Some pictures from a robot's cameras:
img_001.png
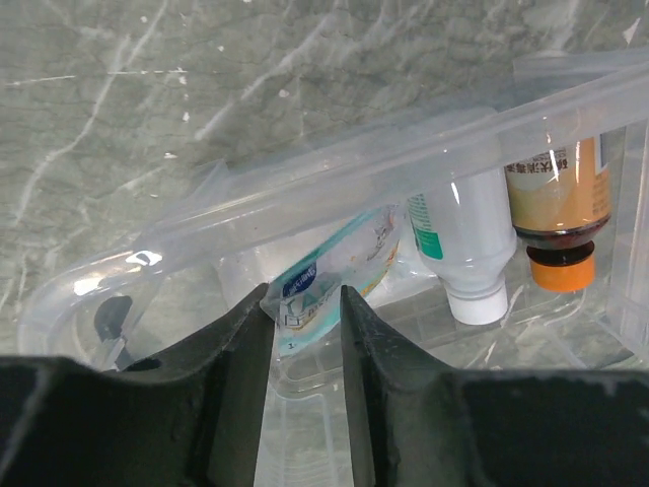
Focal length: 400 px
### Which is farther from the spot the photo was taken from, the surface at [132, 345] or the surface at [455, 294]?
surface at [132, 345]

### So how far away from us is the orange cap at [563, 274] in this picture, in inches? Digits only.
7.6

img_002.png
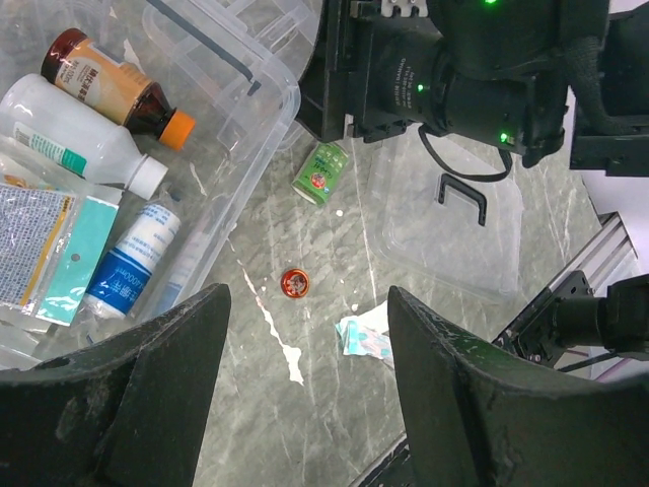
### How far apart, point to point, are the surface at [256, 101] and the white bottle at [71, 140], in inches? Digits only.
4.9

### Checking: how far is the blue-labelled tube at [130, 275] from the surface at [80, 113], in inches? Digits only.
4.4

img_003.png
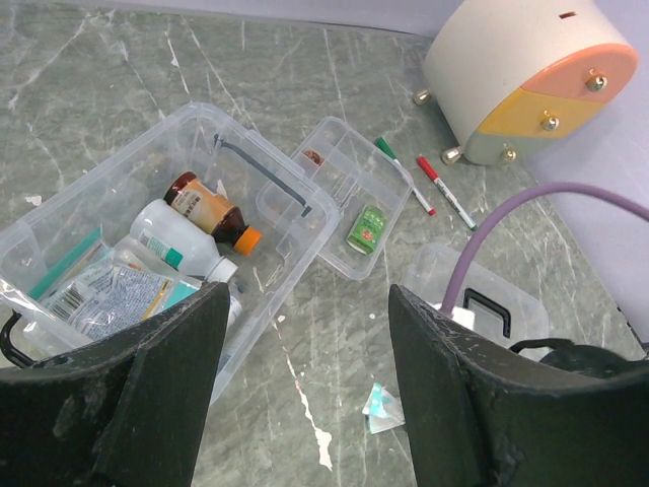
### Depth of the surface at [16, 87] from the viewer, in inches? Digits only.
16.0

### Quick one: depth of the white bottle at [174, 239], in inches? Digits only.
14.3

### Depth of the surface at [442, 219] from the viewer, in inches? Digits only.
23.2

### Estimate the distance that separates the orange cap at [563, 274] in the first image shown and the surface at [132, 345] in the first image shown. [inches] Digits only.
9.3

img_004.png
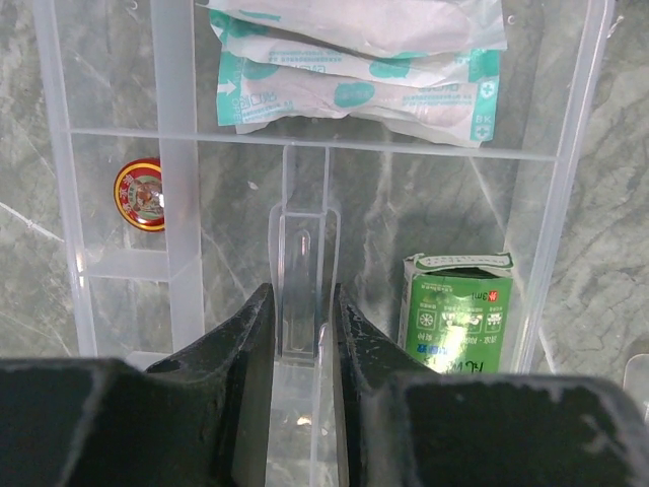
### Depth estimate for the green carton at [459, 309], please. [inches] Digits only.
5.1

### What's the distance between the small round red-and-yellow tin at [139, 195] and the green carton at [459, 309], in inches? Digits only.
4.6

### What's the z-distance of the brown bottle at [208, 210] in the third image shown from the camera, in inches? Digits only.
15.4

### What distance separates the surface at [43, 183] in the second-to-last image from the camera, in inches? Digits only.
14.8

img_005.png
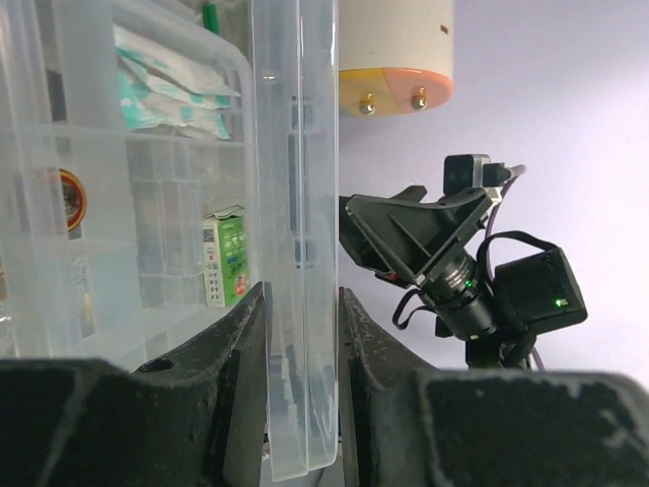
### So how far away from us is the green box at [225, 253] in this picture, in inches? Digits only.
9.7

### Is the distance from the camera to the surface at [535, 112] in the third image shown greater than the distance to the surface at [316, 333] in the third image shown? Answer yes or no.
Yes.

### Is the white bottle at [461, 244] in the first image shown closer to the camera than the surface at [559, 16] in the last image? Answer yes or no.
Yes.

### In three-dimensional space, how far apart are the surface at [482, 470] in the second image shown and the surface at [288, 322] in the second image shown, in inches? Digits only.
11.6

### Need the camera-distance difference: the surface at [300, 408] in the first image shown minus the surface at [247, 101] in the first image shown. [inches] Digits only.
2.9

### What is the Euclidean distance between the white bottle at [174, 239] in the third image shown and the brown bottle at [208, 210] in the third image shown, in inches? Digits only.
1.8

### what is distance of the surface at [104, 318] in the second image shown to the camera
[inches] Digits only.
10.5

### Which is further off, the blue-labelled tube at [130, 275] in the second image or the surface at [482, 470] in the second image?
blue-labelled tube at [130, 275] in the second image

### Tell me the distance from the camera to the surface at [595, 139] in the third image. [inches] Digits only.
27.9

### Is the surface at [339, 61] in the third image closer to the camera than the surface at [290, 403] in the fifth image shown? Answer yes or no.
No.

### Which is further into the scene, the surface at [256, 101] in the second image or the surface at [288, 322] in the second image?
surface at [288, 322] in the second image

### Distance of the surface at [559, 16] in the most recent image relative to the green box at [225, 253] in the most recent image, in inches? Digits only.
28.7

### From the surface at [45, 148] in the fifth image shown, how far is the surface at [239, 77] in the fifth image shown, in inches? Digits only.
5.6

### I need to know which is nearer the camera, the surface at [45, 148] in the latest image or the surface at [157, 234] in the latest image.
surface at [45, 148] in the latest image

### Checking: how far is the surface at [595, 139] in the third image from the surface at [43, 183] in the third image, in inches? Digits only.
33.0

